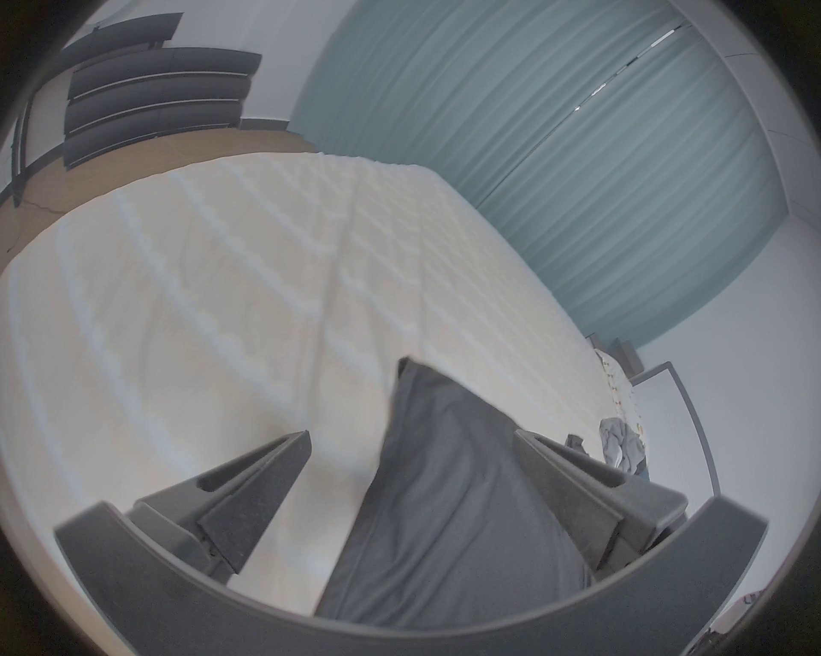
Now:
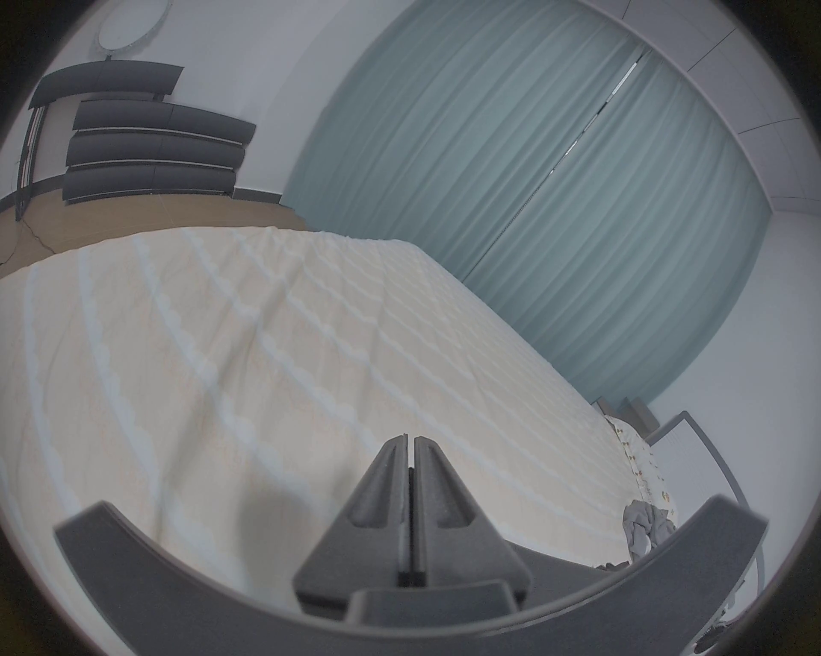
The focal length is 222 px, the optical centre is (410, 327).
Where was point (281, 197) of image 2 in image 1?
[289, 124]
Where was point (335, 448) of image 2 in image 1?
[413, 301]
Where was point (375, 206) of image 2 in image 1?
[390, 131]
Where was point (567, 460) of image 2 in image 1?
[557, 360]
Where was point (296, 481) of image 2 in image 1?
[396, 314]
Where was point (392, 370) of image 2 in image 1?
[435, 264]
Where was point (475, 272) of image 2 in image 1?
[488, 200]
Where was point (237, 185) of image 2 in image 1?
[244, 115]
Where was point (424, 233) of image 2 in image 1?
[440, 159]
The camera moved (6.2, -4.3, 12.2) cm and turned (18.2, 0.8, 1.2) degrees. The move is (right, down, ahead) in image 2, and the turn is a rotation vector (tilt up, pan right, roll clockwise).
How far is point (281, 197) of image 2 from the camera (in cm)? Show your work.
Match in image 1: (289, 124)
Lens distortion: too large to triangulate
Estimated depth ≈ 156.1 cm
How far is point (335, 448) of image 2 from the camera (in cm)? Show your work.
Match in image 1: (413, 301)
Lens distortion: too large to triangulate
Estimated depth ≈ 16.5 cm
